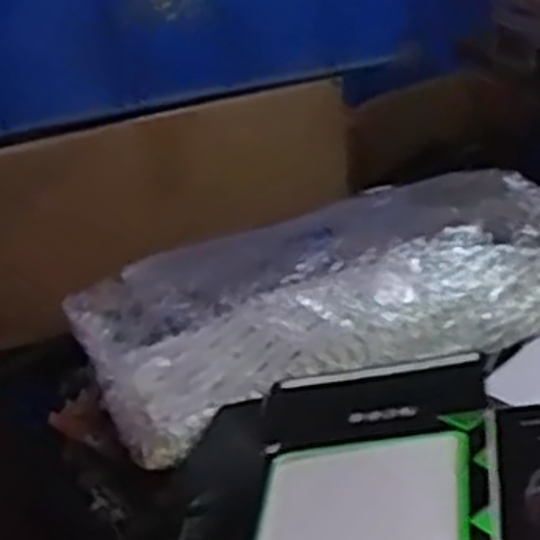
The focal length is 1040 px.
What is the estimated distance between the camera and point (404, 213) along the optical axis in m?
0.82

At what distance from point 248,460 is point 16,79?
17.35 inches

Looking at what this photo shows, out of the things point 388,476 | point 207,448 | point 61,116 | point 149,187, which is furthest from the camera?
point 149,187

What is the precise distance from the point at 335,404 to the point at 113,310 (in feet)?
0.62

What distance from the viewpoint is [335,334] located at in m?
0.77

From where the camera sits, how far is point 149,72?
1024 millimetres

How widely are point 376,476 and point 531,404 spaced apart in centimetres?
11.2

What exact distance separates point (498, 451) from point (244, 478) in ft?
0.55

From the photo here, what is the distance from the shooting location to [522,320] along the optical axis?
79.3 cm

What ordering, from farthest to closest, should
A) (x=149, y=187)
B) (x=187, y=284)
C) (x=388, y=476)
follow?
(x=149, y=187) → (x=187, y=284) → (x=388, y=476)

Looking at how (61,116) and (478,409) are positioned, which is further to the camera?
(61,116)

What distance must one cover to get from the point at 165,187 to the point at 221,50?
0.18 m

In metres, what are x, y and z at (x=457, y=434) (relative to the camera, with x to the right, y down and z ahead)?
(0.118, 0.104, 0.647)

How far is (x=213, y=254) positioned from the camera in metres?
0.83

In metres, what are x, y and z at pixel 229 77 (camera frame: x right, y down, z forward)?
(-0.041, -0.197, 1.077)

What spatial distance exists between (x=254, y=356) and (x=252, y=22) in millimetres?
407

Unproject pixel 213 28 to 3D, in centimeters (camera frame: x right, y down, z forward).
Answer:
(-5.5, -24.0, 105.1)

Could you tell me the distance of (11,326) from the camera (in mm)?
1237

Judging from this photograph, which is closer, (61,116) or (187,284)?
(187,284)

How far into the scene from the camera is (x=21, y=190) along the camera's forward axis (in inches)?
41.32

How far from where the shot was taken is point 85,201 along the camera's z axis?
3.643 feet

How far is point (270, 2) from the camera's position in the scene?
1.07 meters
